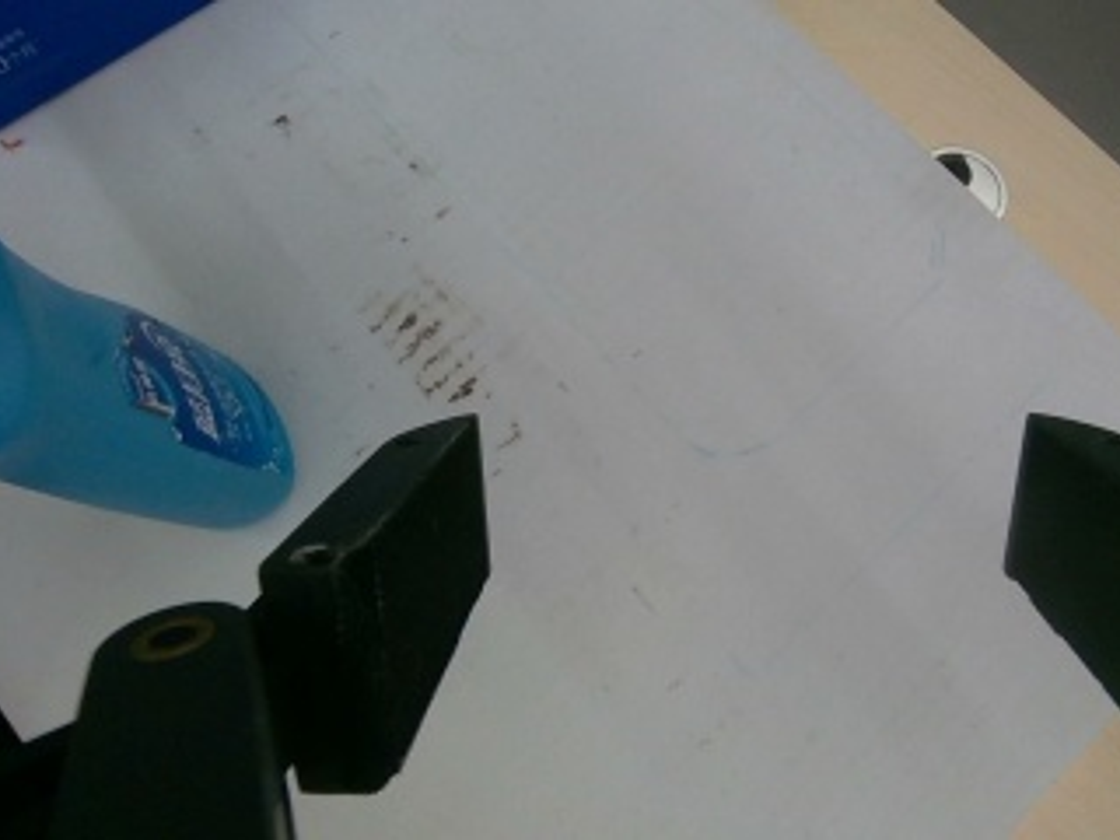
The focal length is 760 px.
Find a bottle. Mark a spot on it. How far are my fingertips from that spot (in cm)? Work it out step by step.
Where the fingertips would meet: at (738, 463), depth ≈ 11.2 cm
Bottle: at (96, 421), depth ≈ 23.1 cm
Ahead = object depth - fingertip depth = 23.1 - 11.2 = 11.9 cm
Right of the fingertips ≈ -18.7 cm
Down from the fingertips ≈ -0.6 cm
Straight-line distance = √(ahead² + right² + down²) = √(11.9² + (-18.7)² + (-0.6)²) = 22.2 cm
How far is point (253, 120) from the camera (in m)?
0.398
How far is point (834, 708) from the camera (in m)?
0.337
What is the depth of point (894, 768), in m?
0.332
